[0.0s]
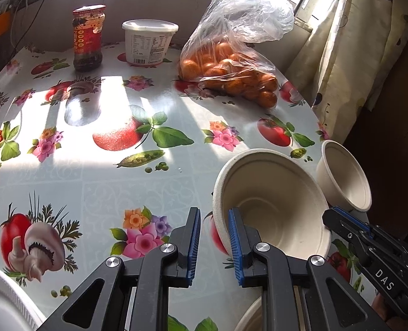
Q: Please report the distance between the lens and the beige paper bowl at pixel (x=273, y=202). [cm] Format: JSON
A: {"value_cm": 18.7}
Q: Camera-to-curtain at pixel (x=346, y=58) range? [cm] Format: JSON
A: {"value_cm": 30.4}
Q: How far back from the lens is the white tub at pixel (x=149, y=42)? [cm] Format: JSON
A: {"value_cm": 27.2}
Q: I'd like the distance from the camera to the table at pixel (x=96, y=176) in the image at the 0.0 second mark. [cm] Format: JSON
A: {"value_cm": 16.5}
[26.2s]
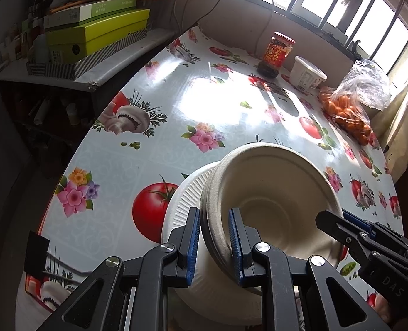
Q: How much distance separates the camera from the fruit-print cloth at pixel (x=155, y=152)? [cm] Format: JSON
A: {"value_cm": 21.4}
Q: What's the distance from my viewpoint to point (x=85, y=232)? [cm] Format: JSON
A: {"value_cm": 14.1}
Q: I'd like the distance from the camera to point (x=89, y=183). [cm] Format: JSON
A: {"value_cm": 17.0}
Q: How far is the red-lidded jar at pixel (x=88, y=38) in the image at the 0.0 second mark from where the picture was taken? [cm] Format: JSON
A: {"value_cm": 21.4}
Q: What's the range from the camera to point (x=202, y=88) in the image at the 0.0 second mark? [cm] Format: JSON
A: {"value_cm": 31.5}
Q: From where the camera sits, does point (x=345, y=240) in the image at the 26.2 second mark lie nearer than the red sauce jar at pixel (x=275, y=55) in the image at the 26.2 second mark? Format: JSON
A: {"value": true}
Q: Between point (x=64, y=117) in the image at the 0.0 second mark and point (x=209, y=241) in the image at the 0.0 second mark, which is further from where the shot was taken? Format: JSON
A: {"value": "point (x=64, y=117) in the image at the 0.0 second mark"}
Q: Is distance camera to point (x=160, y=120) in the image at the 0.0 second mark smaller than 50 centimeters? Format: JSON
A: {"value": true}
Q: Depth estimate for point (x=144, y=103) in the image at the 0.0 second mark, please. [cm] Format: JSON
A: {"value_cm": 24.7}
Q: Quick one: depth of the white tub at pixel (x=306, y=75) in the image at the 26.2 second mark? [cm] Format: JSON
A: {"value_cm": 41.5}
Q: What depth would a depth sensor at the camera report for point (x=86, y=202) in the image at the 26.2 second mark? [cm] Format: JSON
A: {"value_cm": 15.8}
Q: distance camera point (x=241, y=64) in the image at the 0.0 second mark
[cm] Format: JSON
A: {"value_cm": 28.9}
